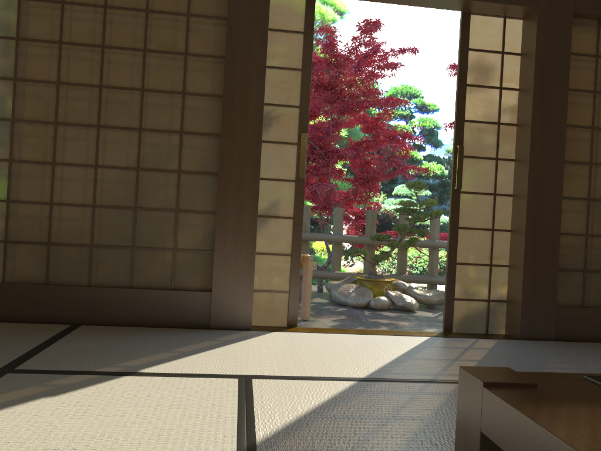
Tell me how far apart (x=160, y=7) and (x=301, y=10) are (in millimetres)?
924

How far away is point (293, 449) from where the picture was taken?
5.14ft

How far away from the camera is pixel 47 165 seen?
3228mm

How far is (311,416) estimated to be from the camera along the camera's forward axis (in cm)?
184

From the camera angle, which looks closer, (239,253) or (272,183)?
(239,253)

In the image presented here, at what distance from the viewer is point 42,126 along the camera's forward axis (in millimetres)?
3222

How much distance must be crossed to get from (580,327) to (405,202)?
7.11 ft

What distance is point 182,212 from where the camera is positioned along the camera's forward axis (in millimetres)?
3320

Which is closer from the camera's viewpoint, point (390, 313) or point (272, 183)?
point (272, 183)

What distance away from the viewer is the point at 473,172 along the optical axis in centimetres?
365

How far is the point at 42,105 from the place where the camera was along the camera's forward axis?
3222mm

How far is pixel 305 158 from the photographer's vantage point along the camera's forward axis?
3460 millimetres

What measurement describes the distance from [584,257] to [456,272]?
899 millimetres

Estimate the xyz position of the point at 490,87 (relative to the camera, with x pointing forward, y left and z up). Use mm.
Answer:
(3653, -1333, 970)

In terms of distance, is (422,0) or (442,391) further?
(422,0)

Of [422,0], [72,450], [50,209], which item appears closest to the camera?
[72,450]

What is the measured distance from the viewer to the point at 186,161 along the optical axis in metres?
3.32

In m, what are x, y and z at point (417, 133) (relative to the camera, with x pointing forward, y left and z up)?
(9.91, -2.22, 1.76)

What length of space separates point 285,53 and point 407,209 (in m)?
2.58

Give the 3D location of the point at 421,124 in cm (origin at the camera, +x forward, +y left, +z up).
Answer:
(990, -229, 192)

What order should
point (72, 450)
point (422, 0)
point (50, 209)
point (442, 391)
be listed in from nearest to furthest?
point (72, 450) → point (442, 391) → point (50, 209) → point (422, 0)

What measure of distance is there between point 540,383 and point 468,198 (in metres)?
2.58

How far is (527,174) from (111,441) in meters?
3.02
